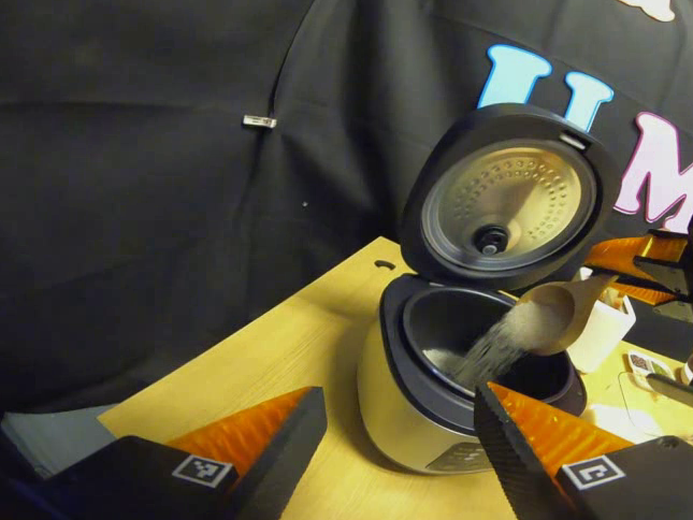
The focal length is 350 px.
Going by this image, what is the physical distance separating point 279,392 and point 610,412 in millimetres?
526

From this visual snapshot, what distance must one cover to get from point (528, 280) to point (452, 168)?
0.747 ft

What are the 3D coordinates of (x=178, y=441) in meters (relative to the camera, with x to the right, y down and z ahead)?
(-0.062, 0.073, 0.095)

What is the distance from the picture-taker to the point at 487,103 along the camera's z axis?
0.69 m

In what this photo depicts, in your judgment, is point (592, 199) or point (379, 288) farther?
point (379, 288)

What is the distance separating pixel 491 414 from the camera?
0.12 m

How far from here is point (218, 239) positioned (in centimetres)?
91.9

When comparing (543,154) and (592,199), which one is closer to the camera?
(543,154)

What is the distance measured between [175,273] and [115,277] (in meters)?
0.19

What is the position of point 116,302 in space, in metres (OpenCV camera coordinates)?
(-0.554, 0.125, 0.682)

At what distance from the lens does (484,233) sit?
37.8 centimetres

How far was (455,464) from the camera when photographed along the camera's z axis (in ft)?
0.83

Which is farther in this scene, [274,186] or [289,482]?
[274,186]

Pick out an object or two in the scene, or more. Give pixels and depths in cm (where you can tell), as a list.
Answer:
- light wooden counter (352, 509)
- pale wooden spoon (564, 312)
- white rectangular chopstick holder (602, 331): 48.3 cm
- dark inner pot (450, 367)

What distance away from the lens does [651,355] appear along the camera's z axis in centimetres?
61.3

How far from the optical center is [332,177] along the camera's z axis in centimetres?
88.7

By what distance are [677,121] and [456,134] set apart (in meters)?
0.78

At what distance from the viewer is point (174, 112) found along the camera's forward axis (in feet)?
1.93
